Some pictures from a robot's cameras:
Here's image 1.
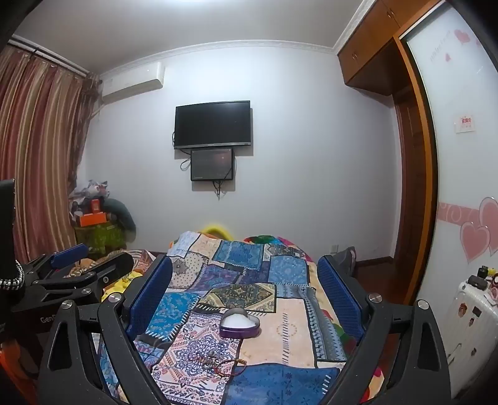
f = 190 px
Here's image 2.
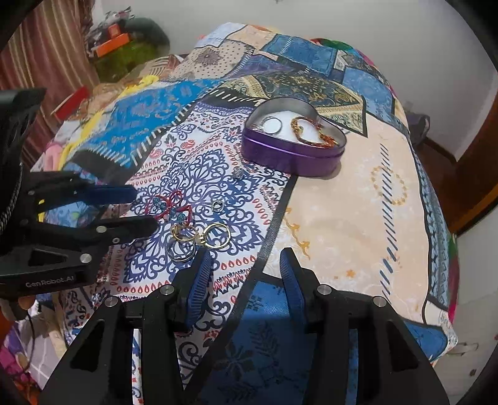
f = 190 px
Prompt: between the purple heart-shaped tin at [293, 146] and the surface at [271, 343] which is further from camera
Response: The more distant is the purple heart-shaped tin at [293, 146].

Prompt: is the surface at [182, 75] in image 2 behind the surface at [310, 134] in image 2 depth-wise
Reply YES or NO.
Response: YES

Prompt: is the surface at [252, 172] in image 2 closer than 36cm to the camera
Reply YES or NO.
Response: YES

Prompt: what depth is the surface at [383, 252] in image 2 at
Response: 12cm or so.

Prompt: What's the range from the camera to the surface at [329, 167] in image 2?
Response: Its depth is about 17cm.

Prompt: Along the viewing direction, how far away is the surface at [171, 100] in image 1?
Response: Its depth is about 170cm.

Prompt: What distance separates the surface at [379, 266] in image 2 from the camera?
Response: 12cm or so.

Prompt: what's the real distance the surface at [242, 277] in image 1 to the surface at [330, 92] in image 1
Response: Straight line: 196cm.

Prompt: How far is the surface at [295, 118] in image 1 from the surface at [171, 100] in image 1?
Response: approx 128cm

